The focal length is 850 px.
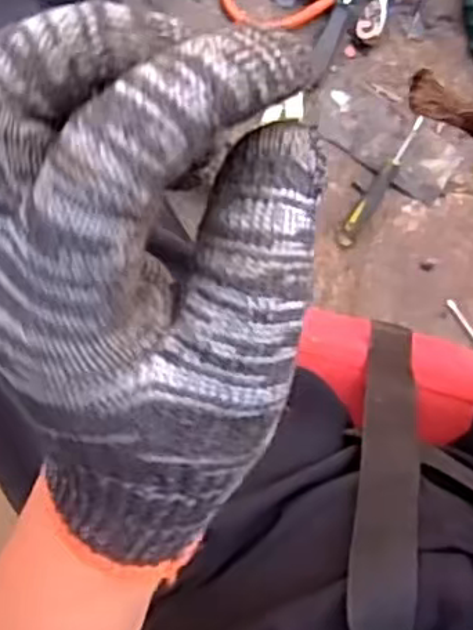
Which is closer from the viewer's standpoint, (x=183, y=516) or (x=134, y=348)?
(x=134, y=348)

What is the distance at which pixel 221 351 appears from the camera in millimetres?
192

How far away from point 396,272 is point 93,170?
2.089 feet

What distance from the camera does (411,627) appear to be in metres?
0.390

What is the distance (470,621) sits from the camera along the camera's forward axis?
391mm

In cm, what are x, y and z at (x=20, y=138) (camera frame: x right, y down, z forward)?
(-4.6, -3.7, 17.6)

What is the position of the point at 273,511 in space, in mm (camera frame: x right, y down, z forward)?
(18, 99, 443)

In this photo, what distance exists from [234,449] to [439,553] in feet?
0.744

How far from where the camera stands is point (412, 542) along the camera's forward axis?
407 mm

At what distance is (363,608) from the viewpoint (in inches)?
15.38

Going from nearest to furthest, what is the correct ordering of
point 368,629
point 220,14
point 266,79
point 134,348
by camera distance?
point 266,79
point 134,348
point 368,629
point 220,14

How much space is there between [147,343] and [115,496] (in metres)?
0.049

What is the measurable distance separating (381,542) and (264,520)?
0.197 feet

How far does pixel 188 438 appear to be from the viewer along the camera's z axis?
0.654ft

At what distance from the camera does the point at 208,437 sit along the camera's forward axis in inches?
7.91

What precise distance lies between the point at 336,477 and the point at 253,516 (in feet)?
0.173

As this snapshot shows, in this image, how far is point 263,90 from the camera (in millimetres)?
165

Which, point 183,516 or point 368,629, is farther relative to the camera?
point 368,629

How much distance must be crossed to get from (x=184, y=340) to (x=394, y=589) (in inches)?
9.61

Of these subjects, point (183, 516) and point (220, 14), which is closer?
point (183, 516)

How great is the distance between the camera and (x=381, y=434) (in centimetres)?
48.0

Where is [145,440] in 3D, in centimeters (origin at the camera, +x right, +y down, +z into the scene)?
(-2.1, 2.8, 19.7)

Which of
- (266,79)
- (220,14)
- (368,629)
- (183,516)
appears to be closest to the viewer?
(266,79)
